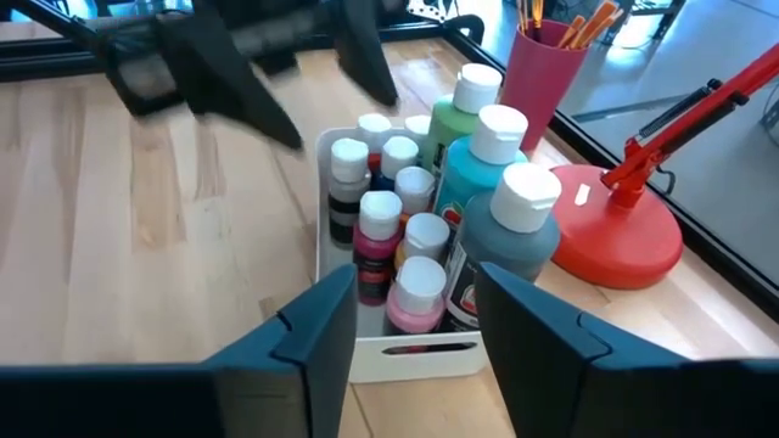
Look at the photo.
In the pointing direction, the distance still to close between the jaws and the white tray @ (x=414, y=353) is 10cm.
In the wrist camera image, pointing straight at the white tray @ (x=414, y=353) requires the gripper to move down.
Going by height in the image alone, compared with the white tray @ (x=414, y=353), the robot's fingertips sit higher.
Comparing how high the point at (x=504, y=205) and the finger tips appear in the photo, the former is higher.
